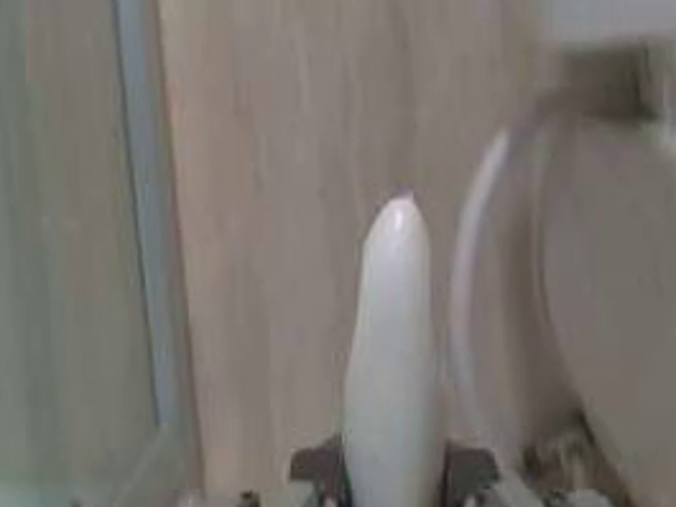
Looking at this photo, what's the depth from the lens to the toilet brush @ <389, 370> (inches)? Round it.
7 inches, roughly.
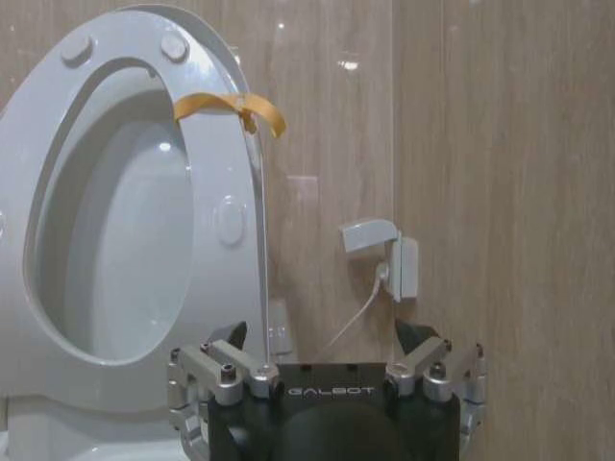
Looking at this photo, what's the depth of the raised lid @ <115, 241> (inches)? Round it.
18 inches, roughly.
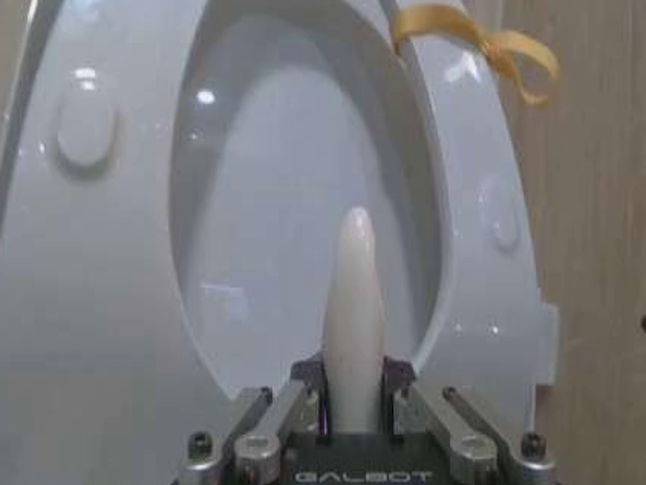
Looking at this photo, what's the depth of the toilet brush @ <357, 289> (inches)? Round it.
7 inches, roughly.
